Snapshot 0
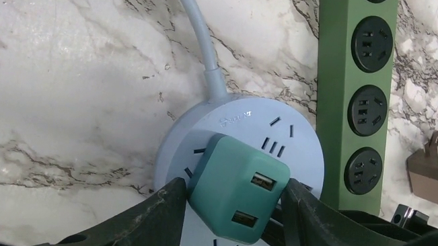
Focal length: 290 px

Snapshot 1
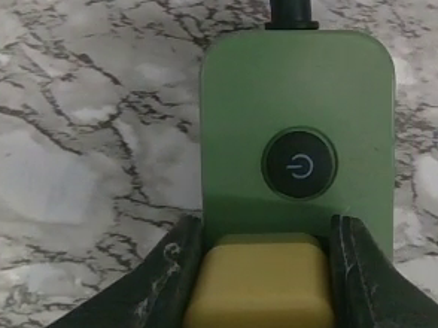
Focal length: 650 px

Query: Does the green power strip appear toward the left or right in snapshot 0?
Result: Right.
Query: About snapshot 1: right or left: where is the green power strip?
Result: Right.
